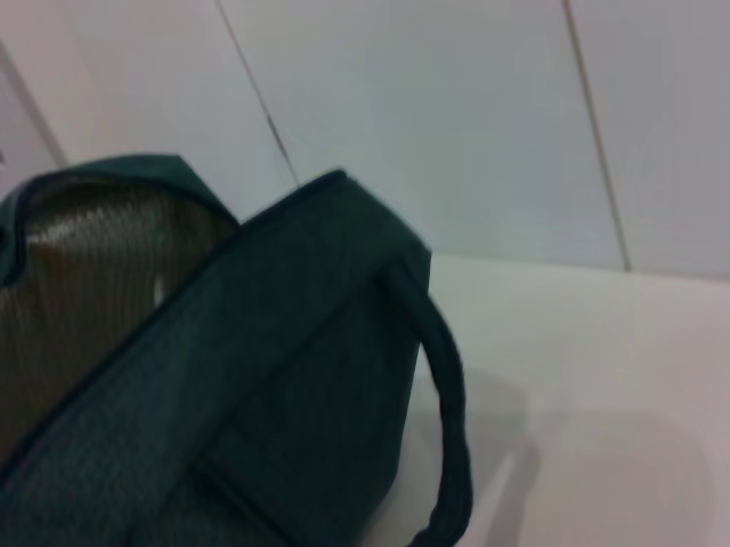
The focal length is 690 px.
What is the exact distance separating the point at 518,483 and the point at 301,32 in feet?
1.302

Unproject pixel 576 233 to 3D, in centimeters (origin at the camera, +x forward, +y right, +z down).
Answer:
(50.0, 14.7, -3.1)

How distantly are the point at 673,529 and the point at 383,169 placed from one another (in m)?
0.381

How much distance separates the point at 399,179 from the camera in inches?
23.41

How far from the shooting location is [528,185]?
506 millimetres

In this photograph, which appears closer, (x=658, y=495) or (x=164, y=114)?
(x=658, y=495)

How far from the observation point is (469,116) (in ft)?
1.659

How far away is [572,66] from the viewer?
0.432 metres

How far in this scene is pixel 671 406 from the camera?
367 millimetres

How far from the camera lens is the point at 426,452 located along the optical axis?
0.409m

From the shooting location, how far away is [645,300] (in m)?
0.463

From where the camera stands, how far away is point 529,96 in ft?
1.519

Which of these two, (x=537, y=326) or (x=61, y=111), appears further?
(x=61, y=111)

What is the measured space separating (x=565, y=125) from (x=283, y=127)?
29.8 cm

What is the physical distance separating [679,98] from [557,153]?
0.089m

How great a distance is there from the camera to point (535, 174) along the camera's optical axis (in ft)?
1.628

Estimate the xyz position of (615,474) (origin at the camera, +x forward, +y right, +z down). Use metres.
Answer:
(0.338, 0.118, 0.097)

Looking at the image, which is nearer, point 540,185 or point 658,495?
point 658,495

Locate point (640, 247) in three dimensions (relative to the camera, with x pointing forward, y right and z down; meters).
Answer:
(0.467, 0.180, -0.019)

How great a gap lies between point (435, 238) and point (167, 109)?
0.384 m

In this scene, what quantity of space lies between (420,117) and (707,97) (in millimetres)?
211

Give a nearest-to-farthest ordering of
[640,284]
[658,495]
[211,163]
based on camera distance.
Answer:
[658,495]
[640,284]
[211,163]

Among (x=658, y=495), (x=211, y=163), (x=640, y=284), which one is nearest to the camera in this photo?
(x=658, y=495)
